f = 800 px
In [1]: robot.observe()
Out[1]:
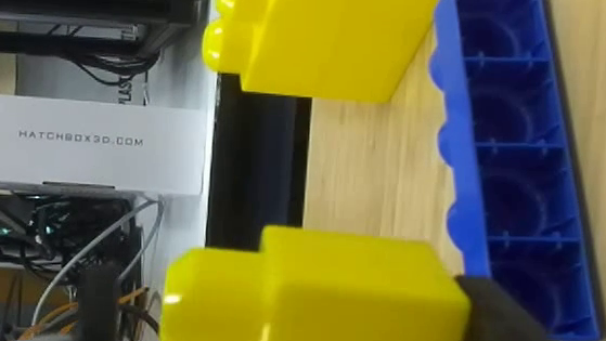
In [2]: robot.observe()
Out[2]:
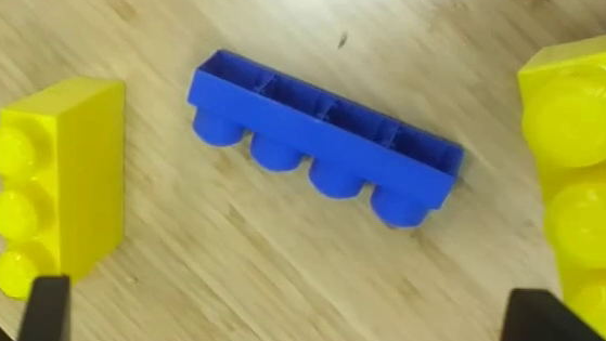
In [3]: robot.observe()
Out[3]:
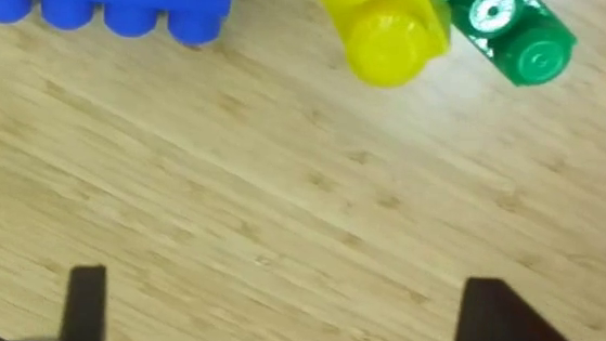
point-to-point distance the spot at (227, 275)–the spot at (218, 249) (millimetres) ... 21
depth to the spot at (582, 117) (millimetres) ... 445
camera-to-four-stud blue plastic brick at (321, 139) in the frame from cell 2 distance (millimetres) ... 390
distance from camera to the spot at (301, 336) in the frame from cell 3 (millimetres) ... 529
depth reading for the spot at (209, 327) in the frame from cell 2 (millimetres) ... 481
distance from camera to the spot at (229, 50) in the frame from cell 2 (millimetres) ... 418
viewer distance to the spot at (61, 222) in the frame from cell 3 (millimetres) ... 484
